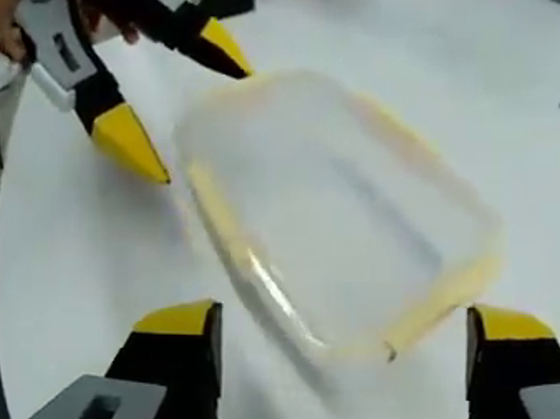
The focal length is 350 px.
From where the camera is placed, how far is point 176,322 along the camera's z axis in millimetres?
100

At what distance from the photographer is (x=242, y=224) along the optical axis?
0.767 feet

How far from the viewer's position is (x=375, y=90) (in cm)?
32.4

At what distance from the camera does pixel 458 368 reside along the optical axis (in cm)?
16.0

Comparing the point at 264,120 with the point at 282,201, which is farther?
the point at 264,120

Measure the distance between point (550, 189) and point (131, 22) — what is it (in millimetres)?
344

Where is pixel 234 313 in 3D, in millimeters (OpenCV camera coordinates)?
(-27, 60, 196)

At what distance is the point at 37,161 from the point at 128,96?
125mm

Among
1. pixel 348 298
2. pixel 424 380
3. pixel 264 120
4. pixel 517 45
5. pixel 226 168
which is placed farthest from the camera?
pixel 517 45

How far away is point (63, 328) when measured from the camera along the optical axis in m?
0.191

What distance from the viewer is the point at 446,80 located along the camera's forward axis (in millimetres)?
333

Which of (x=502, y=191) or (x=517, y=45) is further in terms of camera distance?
(x=517, y=45)

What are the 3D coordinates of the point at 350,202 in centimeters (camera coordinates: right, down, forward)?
(4.8, -0.4, 23.8)

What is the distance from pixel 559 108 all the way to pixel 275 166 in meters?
0.326

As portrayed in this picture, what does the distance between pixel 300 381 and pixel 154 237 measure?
0.439 feet

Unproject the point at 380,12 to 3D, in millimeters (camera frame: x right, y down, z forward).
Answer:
(150, -306, 469)

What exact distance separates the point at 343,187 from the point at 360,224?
3.3 cm

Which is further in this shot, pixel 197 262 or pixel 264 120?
pixel 264 120

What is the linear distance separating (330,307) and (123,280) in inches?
5.22

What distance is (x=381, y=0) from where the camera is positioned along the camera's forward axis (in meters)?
0.511

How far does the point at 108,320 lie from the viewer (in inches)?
7.70

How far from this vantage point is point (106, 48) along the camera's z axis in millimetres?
451

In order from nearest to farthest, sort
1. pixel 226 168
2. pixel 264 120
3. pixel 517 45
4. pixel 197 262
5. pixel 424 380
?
pixel 424 380 < pixel 197 262 < pixel 226 168 < pixel 264 120 < pixel 517 45
